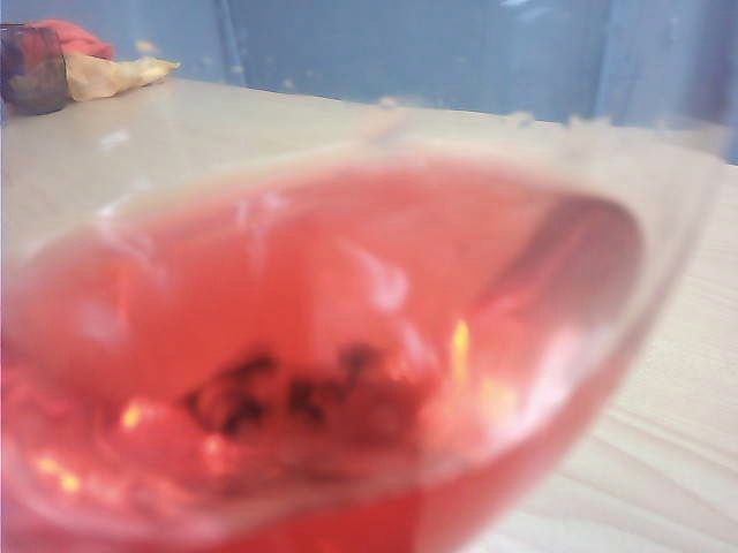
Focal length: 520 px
What depth does the camera see point column 699, row 385 at in mm? Just the number.
217
how far away is point column 612, row 508 from the camera in this shot
I need it in mm. Just the number.
172
what depth is point column 586, row 529 at
I need it in mm. Just the number.
166
Give the depth of point column 510, row 516 relative to the camera. I need it in mm. Just the number.
172
Quick one: depth of point column 507, row 520 in mm? Just the number.
171
Quick one: depth of point column 693, row 483 in mm? Just the number.
178
Based on this photo, what's the distance between point column 693, row 483 and point column 563, row 533 in mm? Just the number.
52
distance from camera to point column 563, row 533 in mm? Just the number.
165
